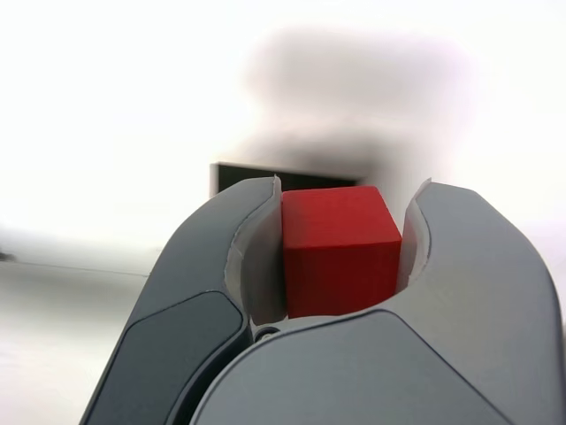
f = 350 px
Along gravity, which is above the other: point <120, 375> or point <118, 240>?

point <120, 375>

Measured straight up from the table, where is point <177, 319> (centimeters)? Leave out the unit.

16

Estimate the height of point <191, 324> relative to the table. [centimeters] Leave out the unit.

16

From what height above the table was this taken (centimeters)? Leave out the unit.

20

